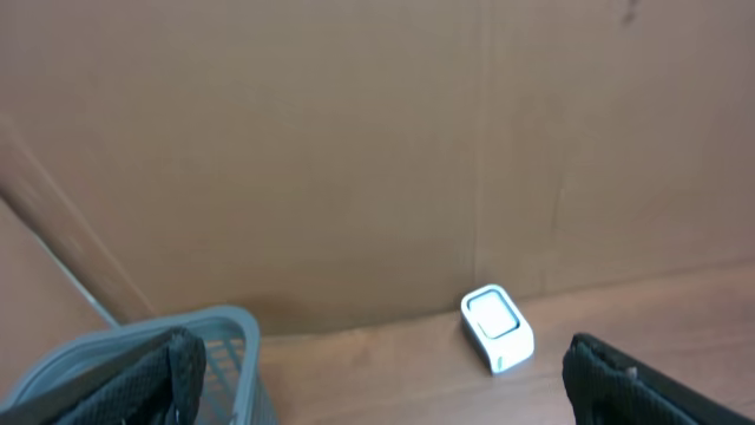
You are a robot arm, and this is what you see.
Would you say the grey basket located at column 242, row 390 is less than 100 cm from the gripper's fingertips?
1: No
2: Yes
Answer: 2: Yes
